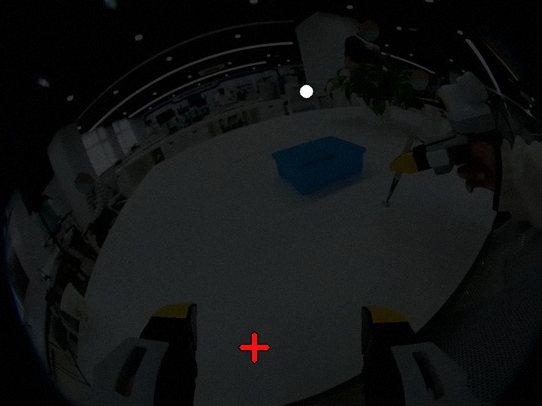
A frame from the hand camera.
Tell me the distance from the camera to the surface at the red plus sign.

The depth is 14.8 centimetres.

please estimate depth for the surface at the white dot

The surface at the white dot sits about 222.4 centimetres away.

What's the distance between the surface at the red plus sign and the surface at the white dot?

They're about 299.1 centimetres apart.

